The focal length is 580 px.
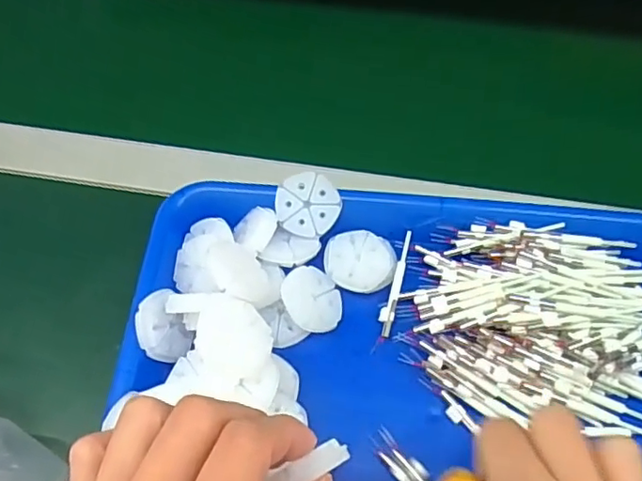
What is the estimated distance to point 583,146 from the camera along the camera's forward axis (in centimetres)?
67.5

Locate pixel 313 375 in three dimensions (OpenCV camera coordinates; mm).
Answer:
(-4, 73, 313)

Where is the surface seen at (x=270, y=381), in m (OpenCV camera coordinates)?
(-0.025, 0.068, 0.277)

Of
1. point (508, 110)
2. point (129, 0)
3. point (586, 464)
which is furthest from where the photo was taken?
point (508, 110)

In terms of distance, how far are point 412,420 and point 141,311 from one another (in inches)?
6.04

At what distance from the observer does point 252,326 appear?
282mm

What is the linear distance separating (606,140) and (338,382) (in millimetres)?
495

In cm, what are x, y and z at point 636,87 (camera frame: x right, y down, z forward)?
(33.5, -16.2, 63.6)

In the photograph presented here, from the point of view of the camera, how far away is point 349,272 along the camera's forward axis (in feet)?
1.091

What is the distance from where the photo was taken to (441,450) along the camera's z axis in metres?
0.300

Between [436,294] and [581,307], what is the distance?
0.245 ft

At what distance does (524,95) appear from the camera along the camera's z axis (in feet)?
2.317

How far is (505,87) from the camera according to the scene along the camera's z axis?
716 mm

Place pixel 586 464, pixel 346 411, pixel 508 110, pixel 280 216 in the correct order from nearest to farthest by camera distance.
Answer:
pixel 586 464 < pixel 346 411 < pixel 280 216 < pixel 508 110

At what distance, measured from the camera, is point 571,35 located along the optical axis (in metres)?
0.671

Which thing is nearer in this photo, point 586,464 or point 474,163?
point 586,464

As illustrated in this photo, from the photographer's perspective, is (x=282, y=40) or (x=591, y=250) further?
(x=282, y=40)

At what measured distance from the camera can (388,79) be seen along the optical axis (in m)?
0.756

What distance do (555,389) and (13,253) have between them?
12.50 inches

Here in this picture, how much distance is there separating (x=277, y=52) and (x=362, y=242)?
47.0 cm

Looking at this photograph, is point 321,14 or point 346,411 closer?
point 346,411

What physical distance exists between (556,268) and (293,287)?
0.488 ft

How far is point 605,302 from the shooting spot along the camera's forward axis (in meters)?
0.326
